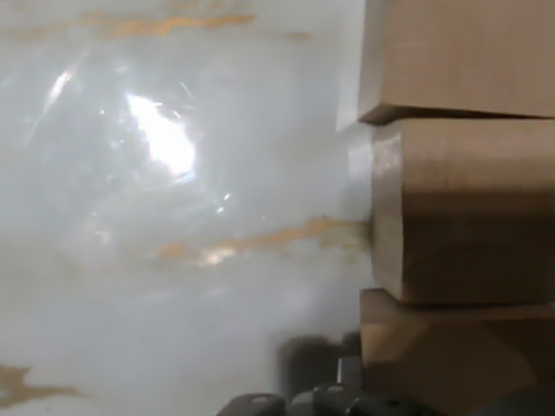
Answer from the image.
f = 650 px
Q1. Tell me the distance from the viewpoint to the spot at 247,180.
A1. It's about 25.9 centimeters away.

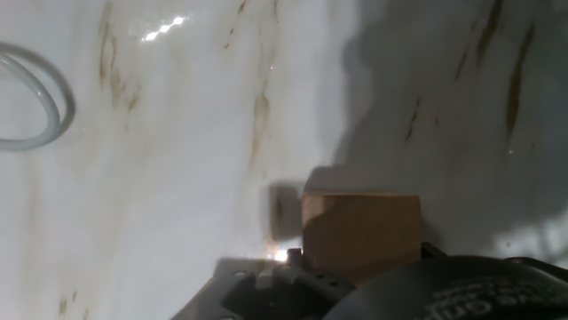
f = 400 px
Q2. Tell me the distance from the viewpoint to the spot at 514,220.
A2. It's about 25.2 centimeters away.

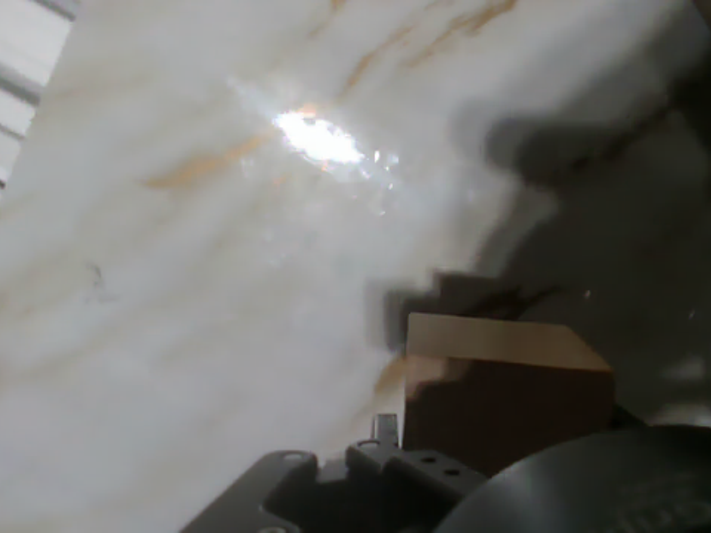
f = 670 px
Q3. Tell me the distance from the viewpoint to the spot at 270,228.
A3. It's about 34.1 centimeters away.

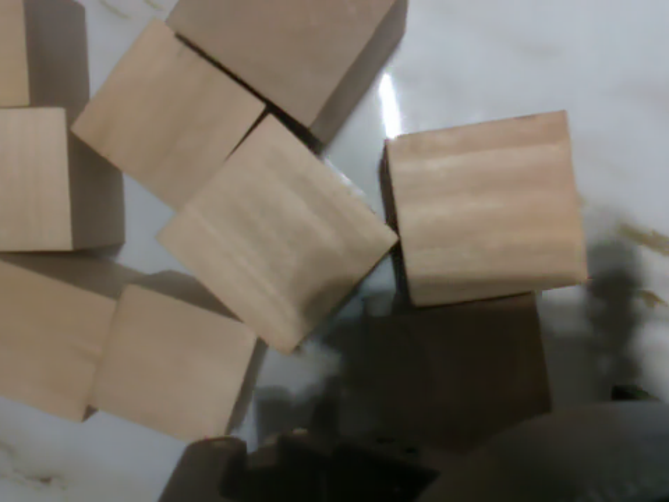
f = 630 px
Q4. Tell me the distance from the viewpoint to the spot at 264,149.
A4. It's about 21.2 centimeters away.

